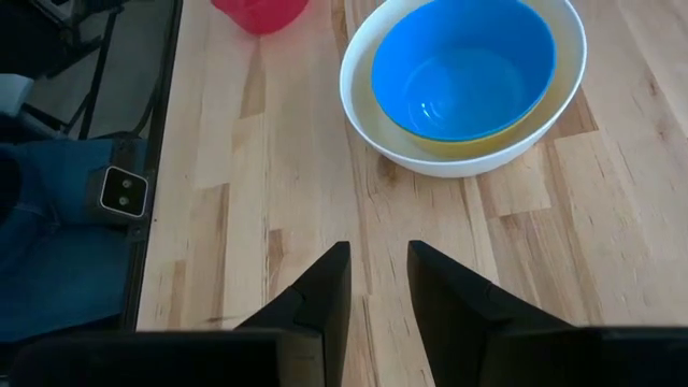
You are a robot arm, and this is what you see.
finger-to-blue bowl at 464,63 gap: 22.1 cm
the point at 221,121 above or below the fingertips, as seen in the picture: above
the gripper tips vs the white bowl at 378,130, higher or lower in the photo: lower
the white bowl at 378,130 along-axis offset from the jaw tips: 14.7 cm
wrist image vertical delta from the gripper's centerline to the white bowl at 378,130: 1.3 cm up
